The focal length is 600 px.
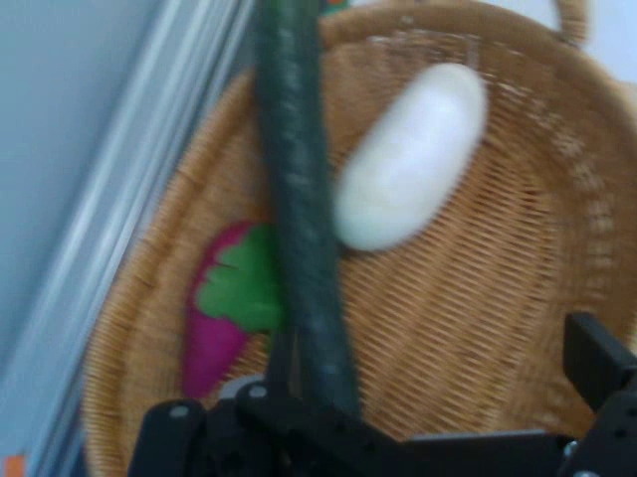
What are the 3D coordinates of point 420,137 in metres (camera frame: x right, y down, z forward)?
(0.057, -0.057, 0.342)

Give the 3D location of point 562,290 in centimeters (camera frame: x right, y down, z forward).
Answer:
(14.1, 3.1, 35.2)

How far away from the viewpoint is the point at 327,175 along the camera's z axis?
343 millimetres

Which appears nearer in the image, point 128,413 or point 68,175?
point 128,413

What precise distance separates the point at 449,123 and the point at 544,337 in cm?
13.4

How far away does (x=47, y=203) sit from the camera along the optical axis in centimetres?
52.1

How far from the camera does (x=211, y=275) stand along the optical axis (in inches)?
14.33

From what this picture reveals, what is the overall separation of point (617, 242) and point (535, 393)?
94 millimetres

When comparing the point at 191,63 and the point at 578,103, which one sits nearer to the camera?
the point at 578,103

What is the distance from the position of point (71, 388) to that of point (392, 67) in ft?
1.134

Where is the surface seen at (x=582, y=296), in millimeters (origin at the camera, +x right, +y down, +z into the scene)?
(149, 33, 344)

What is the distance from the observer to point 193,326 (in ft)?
1.213

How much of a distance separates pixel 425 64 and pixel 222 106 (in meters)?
0.136

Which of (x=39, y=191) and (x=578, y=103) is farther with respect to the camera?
(x=39, y=191)

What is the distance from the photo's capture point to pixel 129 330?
359mm

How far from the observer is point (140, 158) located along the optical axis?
526mm

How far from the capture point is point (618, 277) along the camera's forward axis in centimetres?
32.8

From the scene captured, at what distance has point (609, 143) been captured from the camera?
0.336 meters

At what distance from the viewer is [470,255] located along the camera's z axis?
374mm

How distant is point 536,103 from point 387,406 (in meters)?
0.204

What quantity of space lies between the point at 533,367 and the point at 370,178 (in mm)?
141
